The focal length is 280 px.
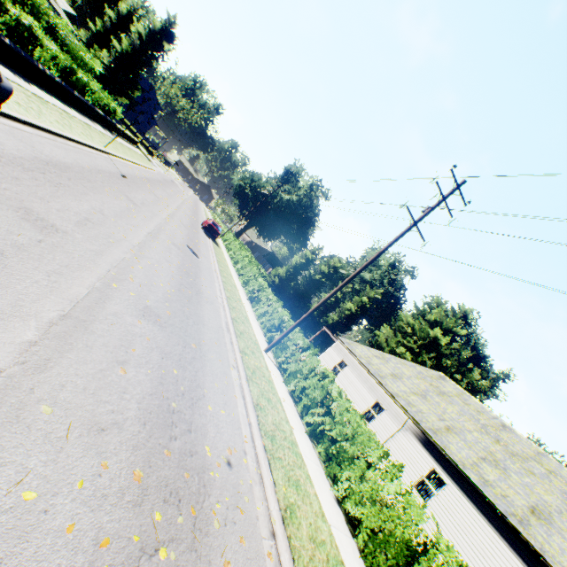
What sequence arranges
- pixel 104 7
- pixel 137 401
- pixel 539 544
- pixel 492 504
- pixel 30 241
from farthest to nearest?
pixel 104 7
pixel 492 504
pixel 539 544
pixel 30 241
pixel 137 401

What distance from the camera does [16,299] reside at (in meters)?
3.53

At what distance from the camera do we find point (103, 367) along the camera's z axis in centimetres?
395

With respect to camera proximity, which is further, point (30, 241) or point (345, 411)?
point (345, 411)

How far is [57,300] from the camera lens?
4121 mm

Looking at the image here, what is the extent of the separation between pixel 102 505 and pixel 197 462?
165 centimetres

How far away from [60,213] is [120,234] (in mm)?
2154

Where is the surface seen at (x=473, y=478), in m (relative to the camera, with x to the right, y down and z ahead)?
(8.81, 9.06, 13.15)

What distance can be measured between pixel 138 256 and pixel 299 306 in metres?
41.8

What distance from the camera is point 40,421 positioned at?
274 centimetres

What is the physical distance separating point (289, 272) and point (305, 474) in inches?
1662

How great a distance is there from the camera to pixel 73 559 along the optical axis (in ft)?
7.29

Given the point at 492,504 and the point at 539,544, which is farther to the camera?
the point at 492,504

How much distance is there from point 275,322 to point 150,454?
1221cm

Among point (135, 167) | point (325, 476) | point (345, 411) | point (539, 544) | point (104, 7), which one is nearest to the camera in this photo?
point (325, 476)

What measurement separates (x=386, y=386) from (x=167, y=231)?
1676 cm

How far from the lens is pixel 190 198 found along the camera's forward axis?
193 ft

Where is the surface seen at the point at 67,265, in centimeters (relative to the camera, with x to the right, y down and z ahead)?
(-378, -32, 497)

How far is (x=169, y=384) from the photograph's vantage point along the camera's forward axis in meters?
5.00

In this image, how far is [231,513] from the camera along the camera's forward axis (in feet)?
13.2

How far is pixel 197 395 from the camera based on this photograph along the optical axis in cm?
550

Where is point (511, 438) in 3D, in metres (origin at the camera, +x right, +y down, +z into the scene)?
(13.50, 9.15, 16.78)
